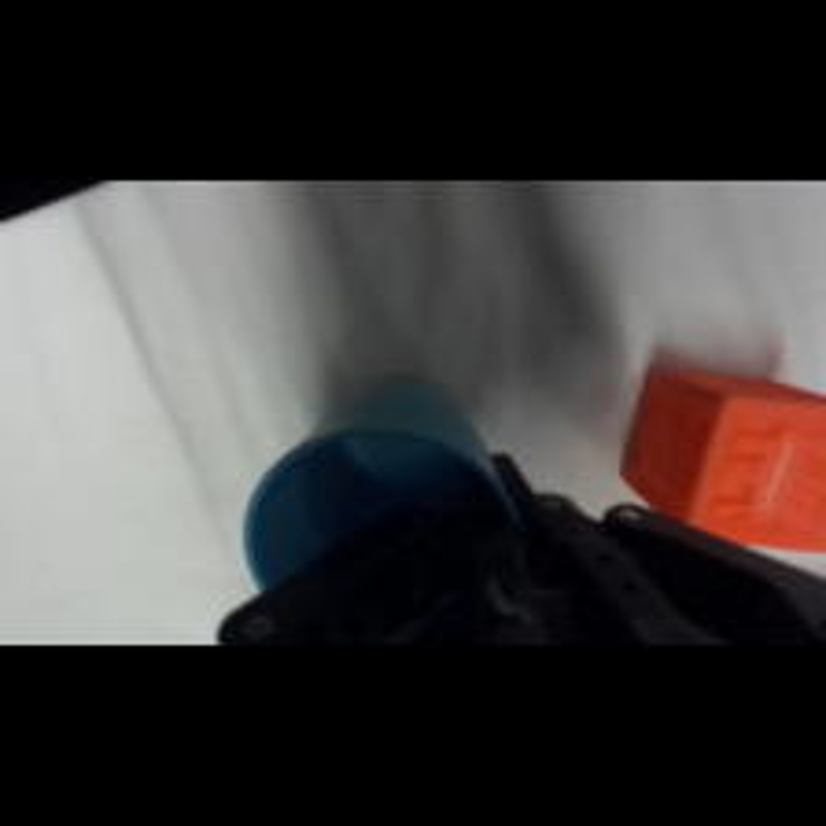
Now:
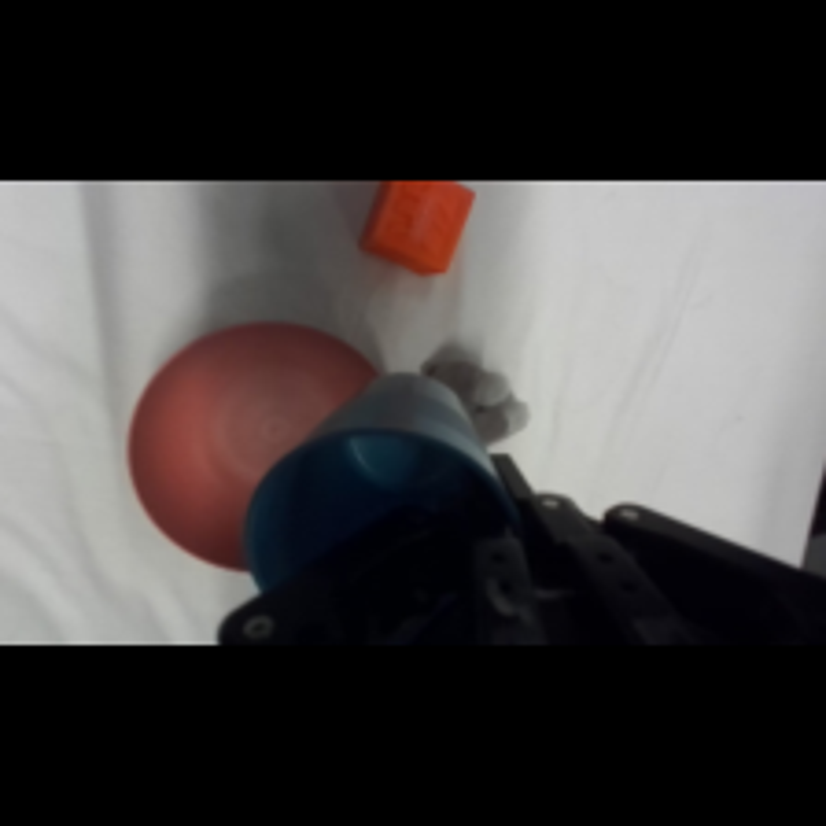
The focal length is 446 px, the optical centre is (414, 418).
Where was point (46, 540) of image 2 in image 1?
out of view
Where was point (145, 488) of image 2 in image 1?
out of view
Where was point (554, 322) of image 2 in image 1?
out of view
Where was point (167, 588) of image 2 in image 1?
out of view
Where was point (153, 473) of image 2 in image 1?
out of view
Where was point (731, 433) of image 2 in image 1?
out of view
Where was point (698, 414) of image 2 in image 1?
out of view
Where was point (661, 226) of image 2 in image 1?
out of view
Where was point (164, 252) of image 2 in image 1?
hidden
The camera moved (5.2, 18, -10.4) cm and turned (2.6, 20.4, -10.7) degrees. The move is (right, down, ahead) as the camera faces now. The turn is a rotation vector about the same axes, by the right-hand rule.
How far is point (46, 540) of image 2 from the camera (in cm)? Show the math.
Match in image 1: out of view, so can't triangulate
Depth by eye: about 32.8 cm
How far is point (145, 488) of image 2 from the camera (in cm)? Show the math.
Match in image 1: out of view, so can't triangulate
Depth by eye: about 28.1 cm
